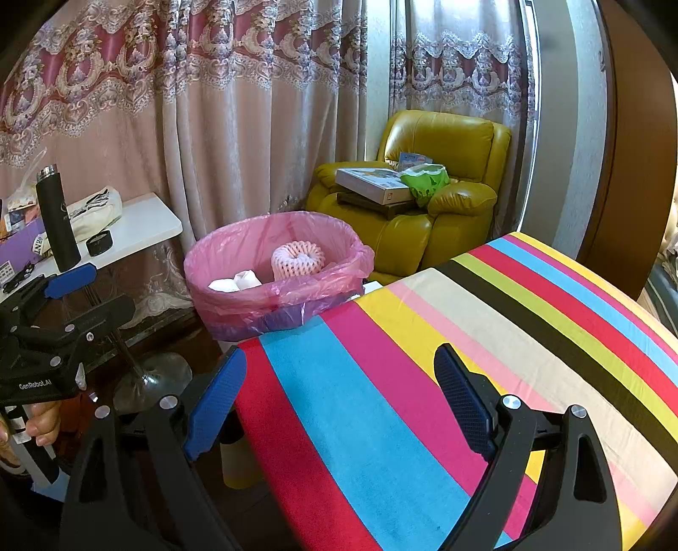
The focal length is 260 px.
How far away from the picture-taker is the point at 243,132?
1.000 metres

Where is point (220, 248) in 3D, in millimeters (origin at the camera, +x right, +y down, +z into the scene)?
(-197, -52, 391)

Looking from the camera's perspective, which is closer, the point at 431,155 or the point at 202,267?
the point at 202,267

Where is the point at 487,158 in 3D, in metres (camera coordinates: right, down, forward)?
(0.835, -0.697, 1.207)

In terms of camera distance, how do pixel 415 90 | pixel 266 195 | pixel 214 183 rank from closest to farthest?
pixel 214 183 → pixel 266 195 → pixel 415 90

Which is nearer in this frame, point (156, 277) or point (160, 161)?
point (160, 161)

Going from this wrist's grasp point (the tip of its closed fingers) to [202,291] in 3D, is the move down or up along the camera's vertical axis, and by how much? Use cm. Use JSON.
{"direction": "up", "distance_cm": 2.4}

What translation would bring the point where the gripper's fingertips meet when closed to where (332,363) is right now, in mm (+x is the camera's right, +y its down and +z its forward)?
(-10, 35, 88)

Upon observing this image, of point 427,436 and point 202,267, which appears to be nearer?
point 427,436

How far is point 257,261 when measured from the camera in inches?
17.88

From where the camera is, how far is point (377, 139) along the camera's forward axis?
1.662m

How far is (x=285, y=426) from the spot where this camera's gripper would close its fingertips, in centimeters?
9.0

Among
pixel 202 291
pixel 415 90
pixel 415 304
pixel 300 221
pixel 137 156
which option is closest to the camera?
pixel 202 291

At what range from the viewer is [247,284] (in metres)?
0.393

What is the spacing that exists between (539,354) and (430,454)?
0.161 metres

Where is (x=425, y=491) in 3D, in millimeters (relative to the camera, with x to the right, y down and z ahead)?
(54, 136, 121)

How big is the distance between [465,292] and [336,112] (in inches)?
58.11

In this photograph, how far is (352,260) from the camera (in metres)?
0.296

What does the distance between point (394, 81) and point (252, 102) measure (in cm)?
118.2

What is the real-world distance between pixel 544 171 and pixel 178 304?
7.012ft

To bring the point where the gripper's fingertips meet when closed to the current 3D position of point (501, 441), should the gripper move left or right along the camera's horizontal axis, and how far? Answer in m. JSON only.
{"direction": "right", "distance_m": 0.045}

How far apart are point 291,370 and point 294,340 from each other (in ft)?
0.117

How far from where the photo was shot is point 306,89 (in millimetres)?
1128

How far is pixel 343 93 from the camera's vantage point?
1.313 metres

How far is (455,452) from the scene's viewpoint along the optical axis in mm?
142

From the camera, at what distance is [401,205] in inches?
44.13

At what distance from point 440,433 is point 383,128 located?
196.5 centimetres
